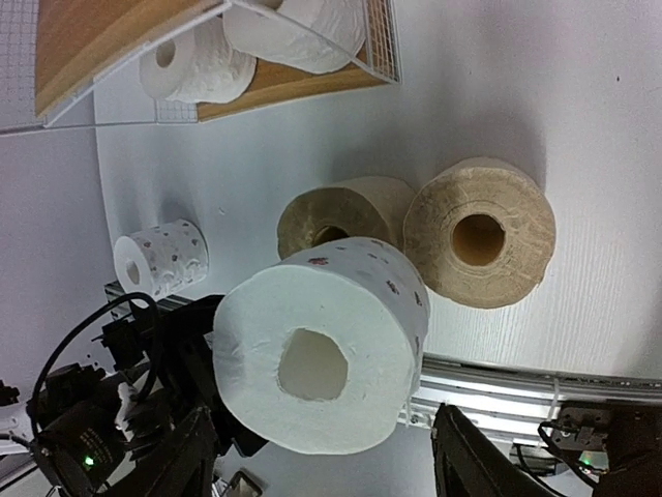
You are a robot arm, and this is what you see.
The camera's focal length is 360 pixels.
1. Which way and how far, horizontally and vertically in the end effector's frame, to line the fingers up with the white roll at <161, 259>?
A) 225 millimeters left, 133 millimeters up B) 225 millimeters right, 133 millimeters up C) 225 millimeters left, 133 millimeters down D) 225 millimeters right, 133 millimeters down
C
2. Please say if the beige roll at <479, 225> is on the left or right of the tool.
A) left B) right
B
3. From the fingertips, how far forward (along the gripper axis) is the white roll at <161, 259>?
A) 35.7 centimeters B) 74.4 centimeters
A
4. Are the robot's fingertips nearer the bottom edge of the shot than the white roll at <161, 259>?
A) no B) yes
B
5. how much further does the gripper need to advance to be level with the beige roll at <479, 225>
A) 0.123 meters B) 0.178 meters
B
